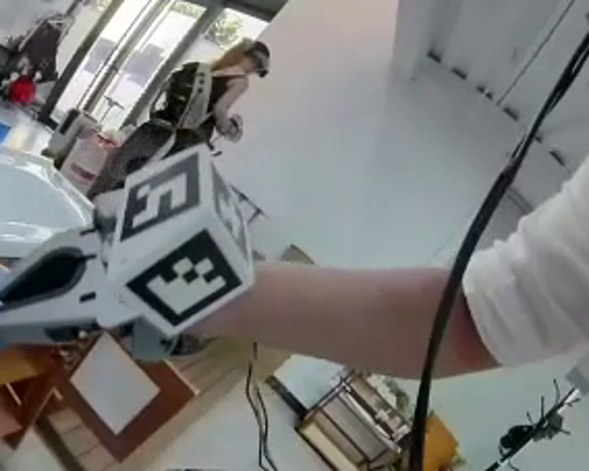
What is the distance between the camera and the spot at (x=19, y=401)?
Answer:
0.530 metres
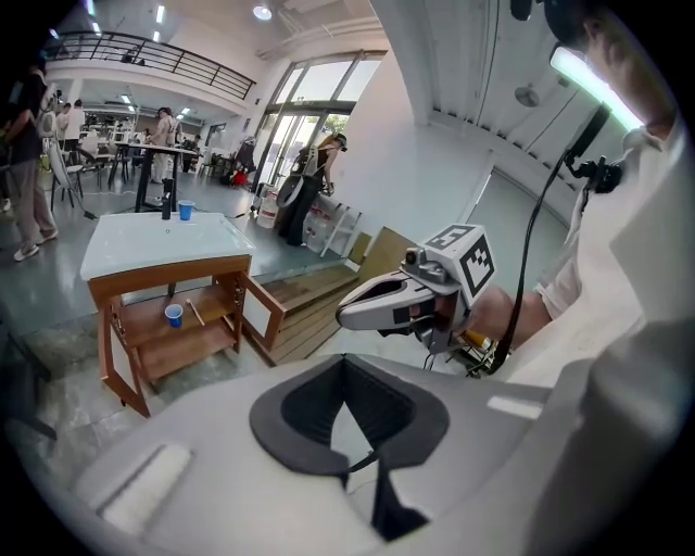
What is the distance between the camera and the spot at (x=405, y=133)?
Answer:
1.844 metres
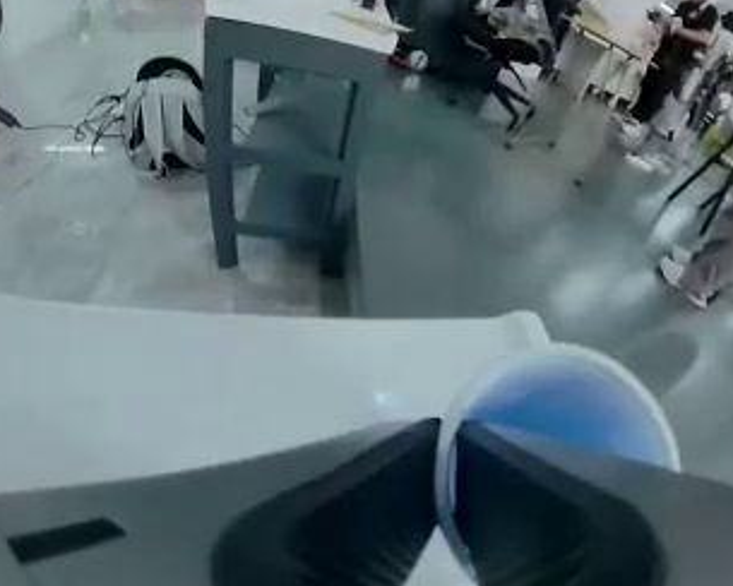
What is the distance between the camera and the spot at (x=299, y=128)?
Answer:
1.008 metres
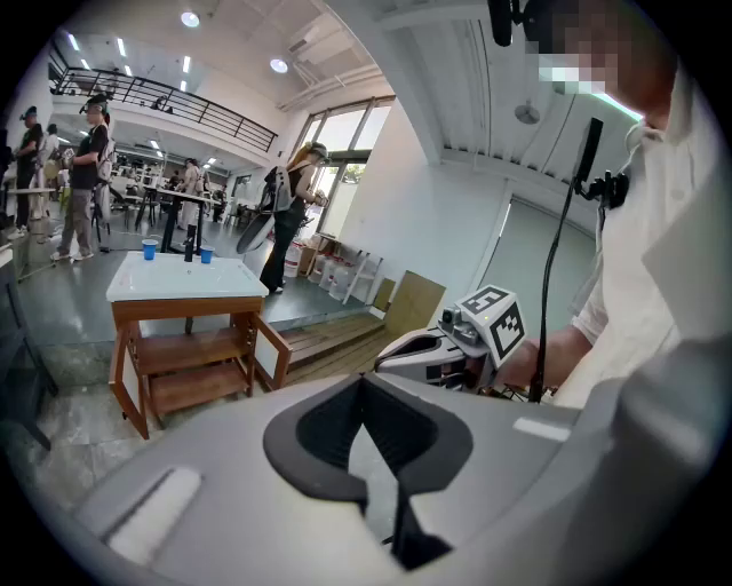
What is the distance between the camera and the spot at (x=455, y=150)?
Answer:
1.877 metres
